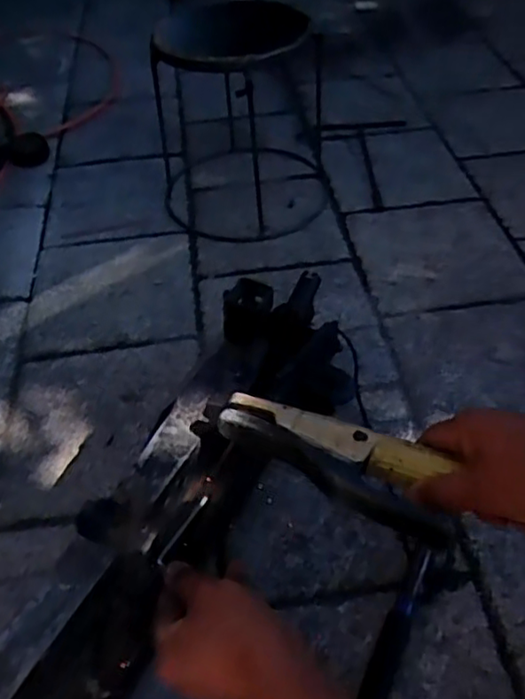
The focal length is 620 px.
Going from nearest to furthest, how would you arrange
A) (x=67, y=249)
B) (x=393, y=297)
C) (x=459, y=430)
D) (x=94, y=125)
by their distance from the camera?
1. (x=459, y=430)
2. (x=393, y=297)
3. (x=67, y=249)
4. (x=94, y=125)

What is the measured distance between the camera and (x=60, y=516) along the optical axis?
683mm

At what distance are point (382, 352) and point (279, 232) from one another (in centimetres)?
29.9

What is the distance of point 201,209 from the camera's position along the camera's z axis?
1.039 meters

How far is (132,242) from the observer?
3.267ft

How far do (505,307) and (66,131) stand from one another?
89.8 centimetres

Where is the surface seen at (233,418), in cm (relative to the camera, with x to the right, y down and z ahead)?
(-2.4, 5.7, 51.4)

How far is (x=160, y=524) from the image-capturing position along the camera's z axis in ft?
1.714

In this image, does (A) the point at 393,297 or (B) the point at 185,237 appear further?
(B) the point at 185,237

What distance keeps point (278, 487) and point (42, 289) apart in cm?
49.6

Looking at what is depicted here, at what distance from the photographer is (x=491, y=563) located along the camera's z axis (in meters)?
0.637

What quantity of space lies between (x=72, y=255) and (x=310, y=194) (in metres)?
0.413

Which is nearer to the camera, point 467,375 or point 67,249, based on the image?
point 467,375

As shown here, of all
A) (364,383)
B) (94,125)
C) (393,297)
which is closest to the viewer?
(364,383)

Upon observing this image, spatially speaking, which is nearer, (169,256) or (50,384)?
(50,384)

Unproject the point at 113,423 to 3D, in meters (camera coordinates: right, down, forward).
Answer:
(-0.184, 0.091, 0.765)

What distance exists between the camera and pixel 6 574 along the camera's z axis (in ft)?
2.096

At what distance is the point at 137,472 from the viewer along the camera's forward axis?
1.724 feet

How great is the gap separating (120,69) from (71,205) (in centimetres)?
50.9

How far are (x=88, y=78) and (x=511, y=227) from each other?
1.017 metres

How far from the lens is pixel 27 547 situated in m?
0.656

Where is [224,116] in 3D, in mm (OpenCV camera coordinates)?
(-71, -439, 1150)

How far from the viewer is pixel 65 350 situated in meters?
0.850
